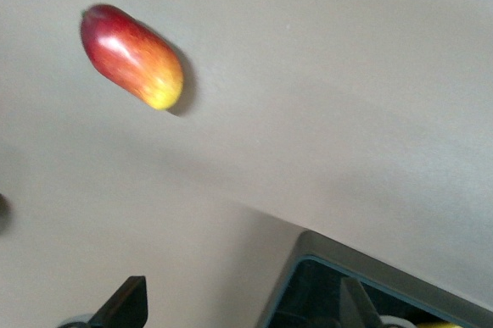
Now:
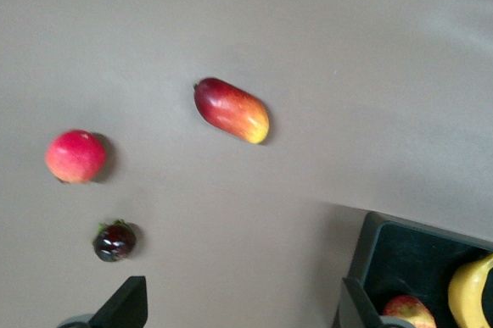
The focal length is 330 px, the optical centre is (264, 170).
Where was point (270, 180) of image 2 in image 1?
[179, 164]
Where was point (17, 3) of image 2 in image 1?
out of view
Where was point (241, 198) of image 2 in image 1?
[138, 183]
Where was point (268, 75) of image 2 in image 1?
[196, 17]
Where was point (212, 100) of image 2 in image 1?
[98, 35]
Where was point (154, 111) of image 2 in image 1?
[39, 45]
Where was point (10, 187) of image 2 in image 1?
out of view
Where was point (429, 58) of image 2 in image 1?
[424, 28]
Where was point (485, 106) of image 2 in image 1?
[492, 110]
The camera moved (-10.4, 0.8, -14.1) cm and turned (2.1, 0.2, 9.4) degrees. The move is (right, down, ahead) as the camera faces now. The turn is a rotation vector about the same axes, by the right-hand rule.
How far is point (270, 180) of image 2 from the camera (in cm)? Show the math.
Match in image 1: (179, 164)
Lens distortion: small
Corrected for the turn = (179, 164) rotated by (-2.1, -0.2, -9.4) degrees = (179, 190)
Parallax in x = 179 - 270 = -91 px
Pixels from centre = 179 - 264 = -85 px
Depth = (focal length * move right - pixels from centre * move ahead) / parallax = (330 * (-10.4) - (-85) * (-14.1)) / (-91) = (-3432 - 1198.5) / (-91) = -4630.5 / (-91) = 50.9 cm
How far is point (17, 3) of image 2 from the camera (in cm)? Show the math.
Match in image 1: out of view, so can't triangulate
Depth ~ 51.7 cm
